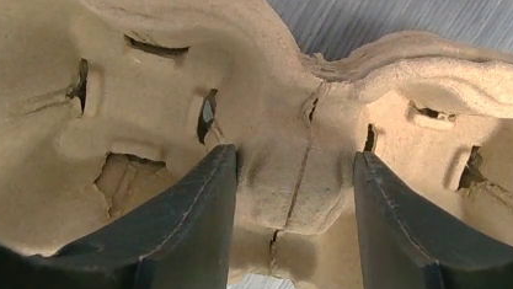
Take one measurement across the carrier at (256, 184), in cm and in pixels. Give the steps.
Physical size ≈ 8.2 cm
Edges: (234, 280), (292, 35)
Apparent size = √((292 - 234)² + (280 - 35)²) = 252 px
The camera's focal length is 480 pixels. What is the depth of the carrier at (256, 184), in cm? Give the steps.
Depth = focal length × physical size / apparent size = 480 × 8.2 / 252 = 15.6 cm
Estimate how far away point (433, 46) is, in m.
0.149
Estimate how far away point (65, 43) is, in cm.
15.7
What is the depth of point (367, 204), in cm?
11.1
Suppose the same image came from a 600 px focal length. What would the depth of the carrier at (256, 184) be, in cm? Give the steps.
Depth = focal length × physical size / apparent size = 600 × 8.2 / 252 = 19.5 cm
